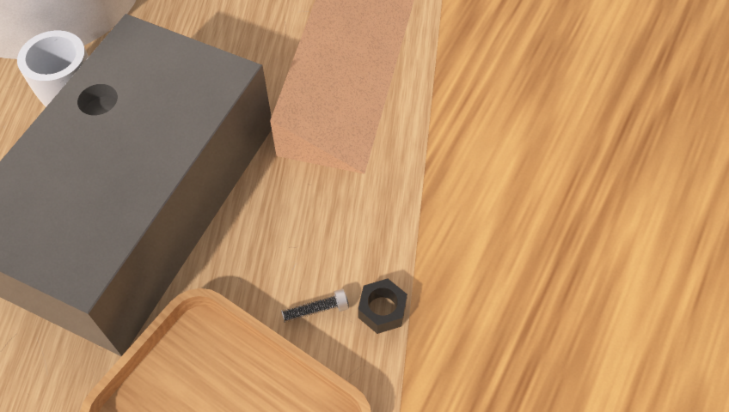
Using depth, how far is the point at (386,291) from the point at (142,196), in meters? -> About 0.109 meters
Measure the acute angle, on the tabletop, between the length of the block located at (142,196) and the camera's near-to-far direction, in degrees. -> About 25 degrees
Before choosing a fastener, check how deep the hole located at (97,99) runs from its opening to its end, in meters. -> About 0.009 meters
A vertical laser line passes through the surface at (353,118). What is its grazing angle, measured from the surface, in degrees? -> About 57 degrees
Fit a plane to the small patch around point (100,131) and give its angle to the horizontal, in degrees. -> About 0 degrees
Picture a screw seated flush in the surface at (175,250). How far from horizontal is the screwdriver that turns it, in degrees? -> About 0 degrees
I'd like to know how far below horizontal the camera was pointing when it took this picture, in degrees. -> About 60 degrees
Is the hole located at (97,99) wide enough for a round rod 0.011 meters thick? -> Yep
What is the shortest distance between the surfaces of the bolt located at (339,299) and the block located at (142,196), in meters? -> About 0.052 meters
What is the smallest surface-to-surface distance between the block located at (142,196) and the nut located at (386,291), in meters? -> About 0.080 meters
